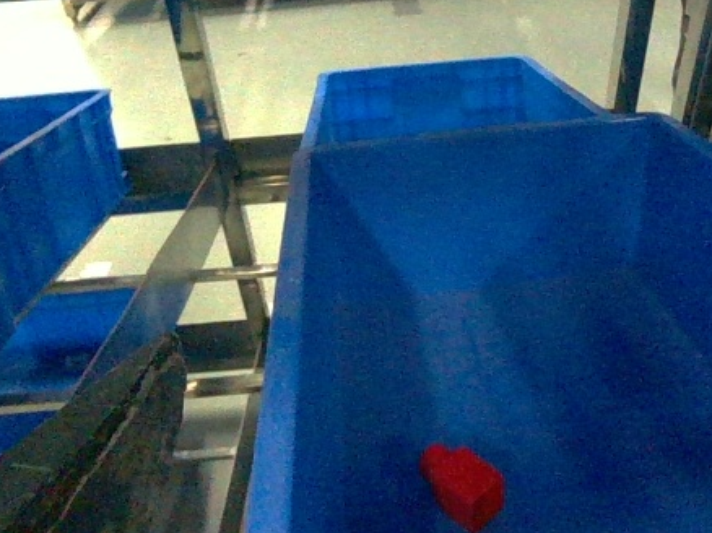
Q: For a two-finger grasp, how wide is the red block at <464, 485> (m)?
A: 0.04
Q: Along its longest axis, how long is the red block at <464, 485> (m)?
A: 0.06
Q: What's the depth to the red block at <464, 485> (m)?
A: 0.41
